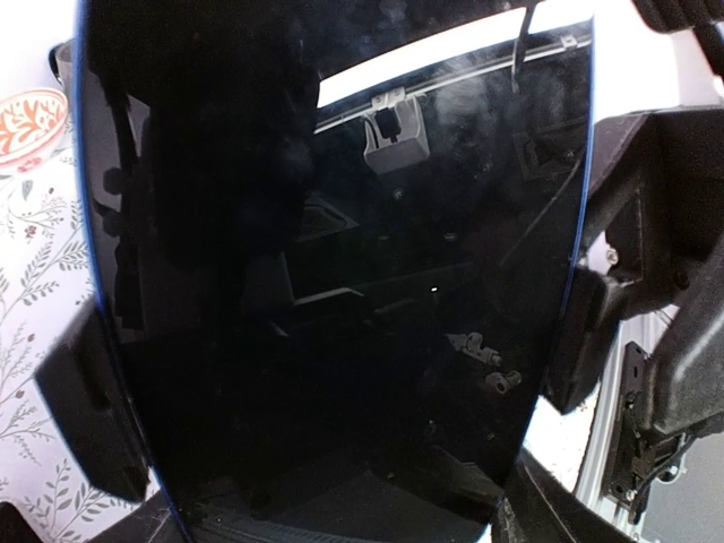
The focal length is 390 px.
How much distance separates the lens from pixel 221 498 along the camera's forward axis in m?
0.060

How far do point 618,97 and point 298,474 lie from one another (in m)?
0.459

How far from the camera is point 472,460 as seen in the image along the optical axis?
69 millimetres

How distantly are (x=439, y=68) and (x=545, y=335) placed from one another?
0.048 meters

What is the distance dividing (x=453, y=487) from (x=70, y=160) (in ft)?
1.407

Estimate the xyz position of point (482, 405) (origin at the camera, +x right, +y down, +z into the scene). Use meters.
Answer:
(0.023, 0.026, 0.065)

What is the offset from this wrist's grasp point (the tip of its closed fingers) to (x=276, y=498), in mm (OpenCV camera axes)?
(-16, -8, -31)

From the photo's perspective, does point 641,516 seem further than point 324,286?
Yes

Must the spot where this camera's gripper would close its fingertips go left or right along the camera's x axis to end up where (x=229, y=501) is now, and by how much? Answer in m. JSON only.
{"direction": "left", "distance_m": 0.025}

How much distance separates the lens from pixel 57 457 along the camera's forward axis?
0.177m

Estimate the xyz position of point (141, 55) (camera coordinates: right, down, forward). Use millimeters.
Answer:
(-29, -28, 41)

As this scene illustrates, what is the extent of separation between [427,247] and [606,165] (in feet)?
0.224

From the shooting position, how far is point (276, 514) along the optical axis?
0.210ft

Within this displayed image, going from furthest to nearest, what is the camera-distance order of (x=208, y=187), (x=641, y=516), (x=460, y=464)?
(x=641, y=516), (x=460, y=464), (x=208, y=187)

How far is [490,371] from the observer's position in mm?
64

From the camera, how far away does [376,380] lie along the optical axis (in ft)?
0.199

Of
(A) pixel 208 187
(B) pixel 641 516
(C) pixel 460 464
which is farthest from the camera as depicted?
(B) pixel 641 516

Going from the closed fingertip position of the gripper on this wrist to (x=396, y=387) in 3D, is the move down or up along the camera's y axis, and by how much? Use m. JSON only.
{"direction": "up", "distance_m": 0.032}

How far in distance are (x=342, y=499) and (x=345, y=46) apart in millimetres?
78

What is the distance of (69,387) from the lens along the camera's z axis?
0.152ft

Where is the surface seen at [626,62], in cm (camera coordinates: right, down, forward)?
(28.8, -21.9, 30.6)

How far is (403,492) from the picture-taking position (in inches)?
2.68

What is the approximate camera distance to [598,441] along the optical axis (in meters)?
0.298

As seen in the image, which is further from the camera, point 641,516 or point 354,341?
point 641,516

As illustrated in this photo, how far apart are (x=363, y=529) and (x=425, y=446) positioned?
0.088 ft

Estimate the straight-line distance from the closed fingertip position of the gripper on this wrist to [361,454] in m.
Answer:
0.034

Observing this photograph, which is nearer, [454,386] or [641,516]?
[454,386]
